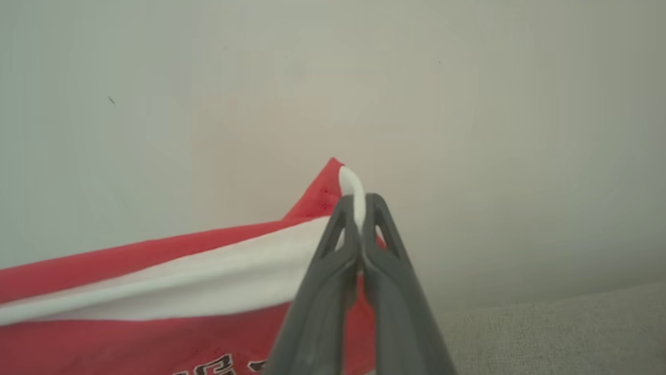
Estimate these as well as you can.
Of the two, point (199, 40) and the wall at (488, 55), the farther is point (199, 40).
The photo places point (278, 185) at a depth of 43.3 cm.
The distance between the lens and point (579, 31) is 27.6 cm.
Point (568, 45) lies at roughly 28.3 cm from the camera.
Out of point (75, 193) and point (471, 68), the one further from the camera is point (75, 193).
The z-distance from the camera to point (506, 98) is 31.5 cm.
